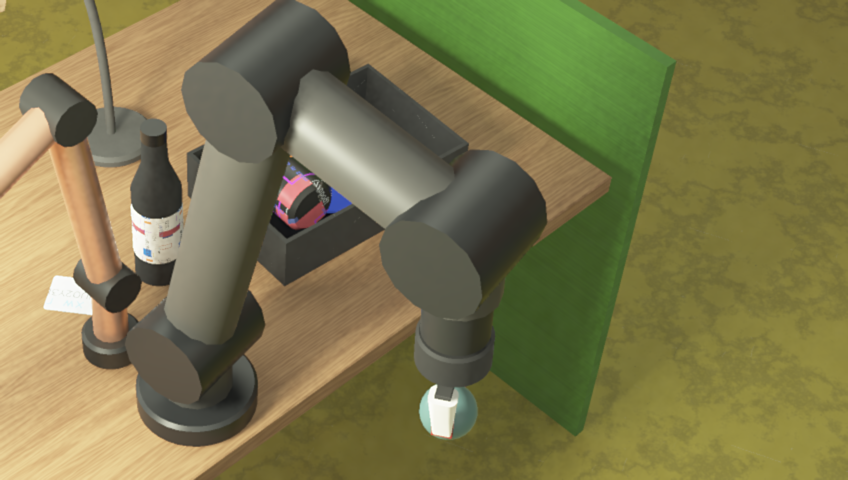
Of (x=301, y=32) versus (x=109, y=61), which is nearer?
(x=301, y=32)

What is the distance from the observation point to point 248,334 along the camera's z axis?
173.9 cm

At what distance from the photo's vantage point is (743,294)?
2.88m

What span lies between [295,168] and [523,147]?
0.37m

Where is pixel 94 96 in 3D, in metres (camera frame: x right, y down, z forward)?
(-0.448, -0.195, 2.177)

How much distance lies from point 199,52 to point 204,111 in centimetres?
87.3

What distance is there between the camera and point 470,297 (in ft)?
4.45

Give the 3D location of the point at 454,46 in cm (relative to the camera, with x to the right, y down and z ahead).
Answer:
(4.5, -28.4, 234.9)

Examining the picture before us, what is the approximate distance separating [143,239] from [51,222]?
0.18 metres

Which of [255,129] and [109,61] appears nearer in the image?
[255,129]

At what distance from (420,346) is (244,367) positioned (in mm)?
401

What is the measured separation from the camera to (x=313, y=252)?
77.19 inches

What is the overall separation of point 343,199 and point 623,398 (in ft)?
2.68

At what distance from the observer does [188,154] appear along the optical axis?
6.570 feet

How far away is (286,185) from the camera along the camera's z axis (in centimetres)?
194.7

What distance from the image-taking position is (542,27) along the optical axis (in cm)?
219.5

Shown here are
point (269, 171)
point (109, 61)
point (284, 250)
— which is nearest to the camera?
point (269, 171)

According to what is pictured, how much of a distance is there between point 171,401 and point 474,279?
0.56m

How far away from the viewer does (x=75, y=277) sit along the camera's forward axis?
1.78 meters

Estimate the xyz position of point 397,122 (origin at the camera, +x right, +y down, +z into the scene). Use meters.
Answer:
(-0.036, -0.158, 2.159)

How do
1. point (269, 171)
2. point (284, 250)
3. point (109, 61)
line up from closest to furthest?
point (269, 171), point (284, 250), point (109, 61)

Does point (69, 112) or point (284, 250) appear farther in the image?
point (284, 250)

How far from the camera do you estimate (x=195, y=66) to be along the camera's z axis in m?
1.38
